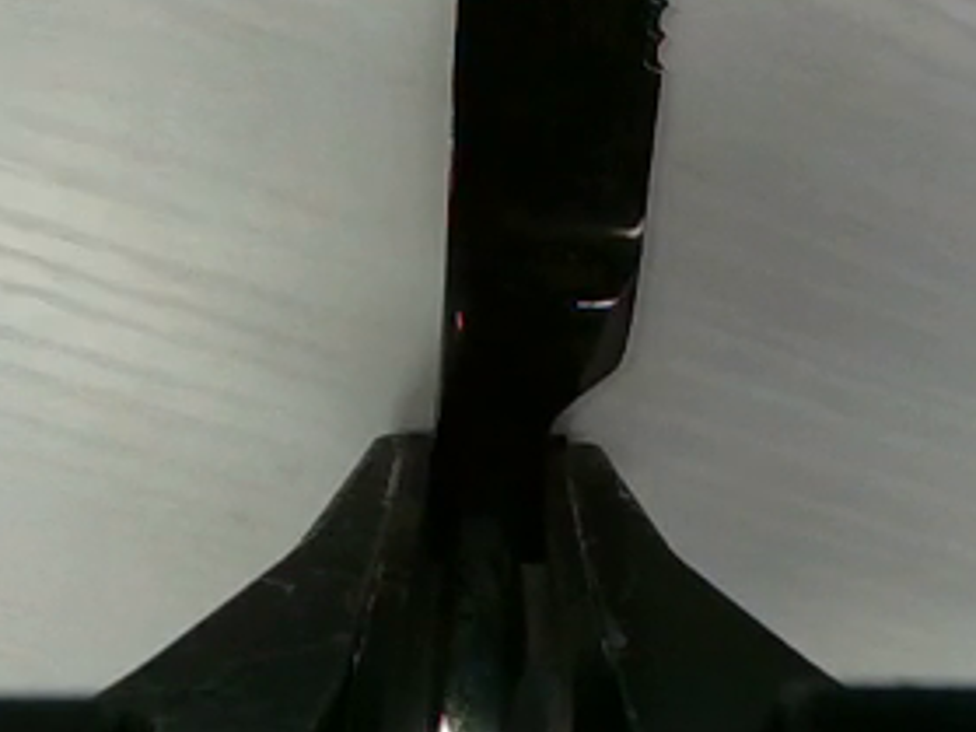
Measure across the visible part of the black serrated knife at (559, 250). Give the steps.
Actual size ≈ 1.9 cm
Endpoints: (448, 243), (637, 256)
Size in pixels = √((637 - 448)² + (256 - 243)²) = 189 px
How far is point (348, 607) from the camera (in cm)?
9.5
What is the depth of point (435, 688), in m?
0.149
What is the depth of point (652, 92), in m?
0.130
